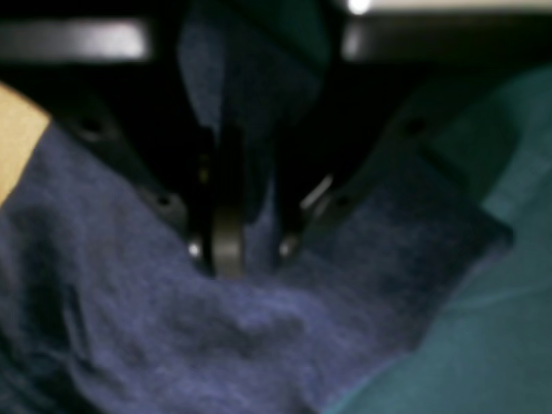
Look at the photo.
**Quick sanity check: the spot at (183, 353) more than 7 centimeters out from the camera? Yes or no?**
Yes.

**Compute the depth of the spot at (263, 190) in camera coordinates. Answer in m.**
0.134 meters.

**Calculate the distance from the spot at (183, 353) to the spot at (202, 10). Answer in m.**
0.136 meters.

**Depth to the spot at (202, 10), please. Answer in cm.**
13.4 centimeters.

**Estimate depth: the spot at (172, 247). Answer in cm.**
14.2 centimeters.

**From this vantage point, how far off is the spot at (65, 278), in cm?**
15.5 centimeters.

